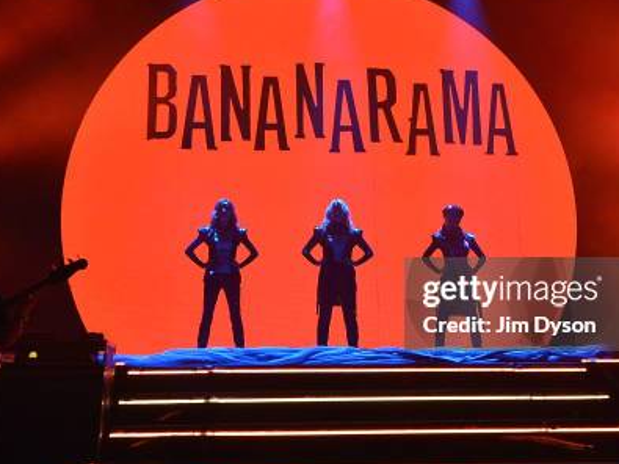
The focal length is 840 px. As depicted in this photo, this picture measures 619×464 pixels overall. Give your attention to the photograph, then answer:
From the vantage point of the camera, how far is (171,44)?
830 cm

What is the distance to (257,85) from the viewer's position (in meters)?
8.32

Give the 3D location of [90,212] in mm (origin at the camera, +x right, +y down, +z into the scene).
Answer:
(-2067, -186, 7950)

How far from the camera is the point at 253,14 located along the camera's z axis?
8447mm

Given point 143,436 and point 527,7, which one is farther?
point 527,7

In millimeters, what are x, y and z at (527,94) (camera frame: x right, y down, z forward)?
(2258, -1422, 8653)

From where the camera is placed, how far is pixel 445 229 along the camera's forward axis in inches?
305

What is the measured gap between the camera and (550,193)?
851cm

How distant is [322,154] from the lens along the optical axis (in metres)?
8.29

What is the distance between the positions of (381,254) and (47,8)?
160 inches

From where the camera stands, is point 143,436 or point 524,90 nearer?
point 143,436

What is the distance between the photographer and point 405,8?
340 inches

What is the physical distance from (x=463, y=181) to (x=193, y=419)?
166 inches

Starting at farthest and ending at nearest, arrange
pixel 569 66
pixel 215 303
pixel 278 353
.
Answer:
pixel 569 66 → pixel 215 303 → pixel 278 353

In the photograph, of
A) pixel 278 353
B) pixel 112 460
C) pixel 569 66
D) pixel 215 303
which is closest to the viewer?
pixel 112 460

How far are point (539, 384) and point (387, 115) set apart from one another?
11.9 feet

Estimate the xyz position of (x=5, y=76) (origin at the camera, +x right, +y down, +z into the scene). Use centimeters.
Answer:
(-293, -151, 810)

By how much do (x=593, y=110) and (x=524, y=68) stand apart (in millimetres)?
855

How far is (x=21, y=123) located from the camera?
8063mm

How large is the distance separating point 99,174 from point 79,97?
0.82 m

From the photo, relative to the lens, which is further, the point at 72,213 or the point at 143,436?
the point at 72,213

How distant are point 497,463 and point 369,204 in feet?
12.1

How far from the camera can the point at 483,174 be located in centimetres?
840
